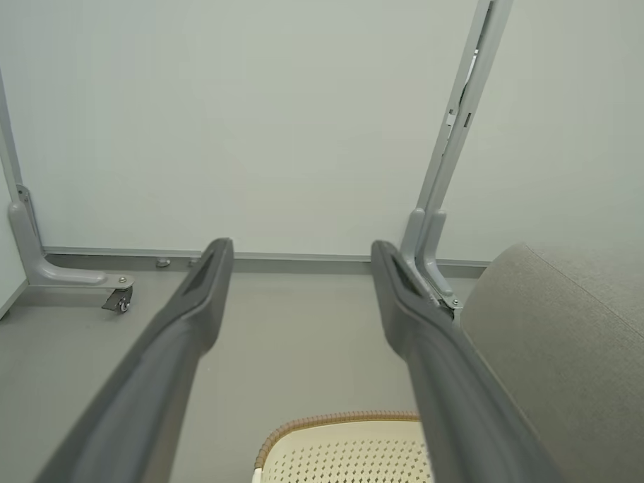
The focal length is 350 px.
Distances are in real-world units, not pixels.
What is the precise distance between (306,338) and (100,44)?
72.9cm

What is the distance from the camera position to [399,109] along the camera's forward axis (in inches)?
31.88

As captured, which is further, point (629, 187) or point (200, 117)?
point (629, 187)

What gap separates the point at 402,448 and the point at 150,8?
85.1 centimetres

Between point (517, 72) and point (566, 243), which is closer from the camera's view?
point (566, 243)

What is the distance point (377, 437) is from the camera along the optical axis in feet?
1.652

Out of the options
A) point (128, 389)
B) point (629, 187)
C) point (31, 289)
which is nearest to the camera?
point (128, 389)

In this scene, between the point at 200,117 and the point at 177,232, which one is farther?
the point at 177,232

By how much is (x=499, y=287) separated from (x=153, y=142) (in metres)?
0.745

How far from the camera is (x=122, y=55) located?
61.6cm

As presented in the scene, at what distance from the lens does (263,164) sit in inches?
31.45

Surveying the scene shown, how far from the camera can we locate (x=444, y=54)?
772mm

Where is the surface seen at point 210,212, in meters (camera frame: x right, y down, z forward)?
(-0.272, -0.072, 0.825)

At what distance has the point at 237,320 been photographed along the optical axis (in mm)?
796

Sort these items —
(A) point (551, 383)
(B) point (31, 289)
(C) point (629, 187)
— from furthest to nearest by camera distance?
(C) point (629, 187) > (B) point (31, 289) > (A) point (551, 383)

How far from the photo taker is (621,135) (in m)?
0.985

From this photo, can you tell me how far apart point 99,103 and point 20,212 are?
0.851ft

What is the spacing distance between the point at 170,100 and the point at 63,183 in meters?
0.306

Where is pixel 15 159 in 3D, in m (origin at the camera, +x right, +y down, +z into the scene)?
(-0.632, -0.170, 0.646)

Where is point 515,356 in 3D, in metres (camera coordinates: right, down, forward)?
(0.318, 0.190, 0.597)

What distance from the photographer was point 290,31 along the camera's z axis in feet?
2.203

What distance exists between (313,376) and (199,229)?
43.8cm

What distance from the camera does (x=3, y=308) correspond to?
1.920 feet
